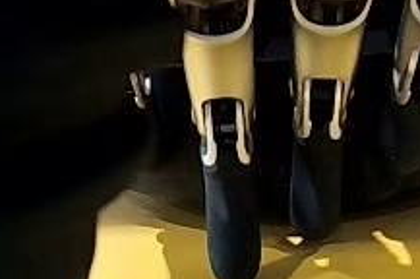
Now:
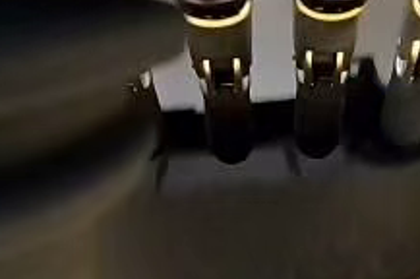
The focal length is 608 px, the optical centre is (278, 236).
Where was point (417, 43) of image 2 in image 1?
on the gripper
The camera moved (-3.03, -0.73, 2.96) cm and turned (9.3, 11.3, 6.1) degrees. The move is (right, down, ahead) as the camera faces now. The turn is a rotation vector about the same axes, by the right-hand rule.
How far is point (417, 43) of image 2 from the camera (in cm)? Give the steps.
Same point in image 1: it moves with the camera, so can't triangulate
Estimated depth ≈ 15.8 cm
